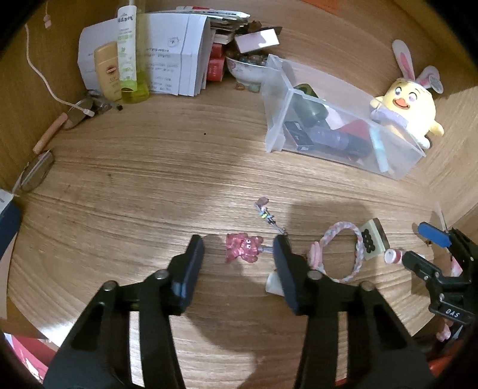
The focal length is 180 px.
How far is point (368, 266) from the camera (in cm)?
13.5
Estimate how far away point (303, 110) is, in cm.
15.3
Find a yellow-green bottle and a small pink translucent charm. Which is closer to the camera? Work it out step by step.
Yellow-green bottle: pixel (135, 91), depth ~ 20.9 cm
Small pink translucent charm: pixel (244, 247), depth ~ 12.9 cm
Depths: 12.9 < 20.9
Answer: small pink translucent charm
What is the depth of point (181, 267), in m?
0.082
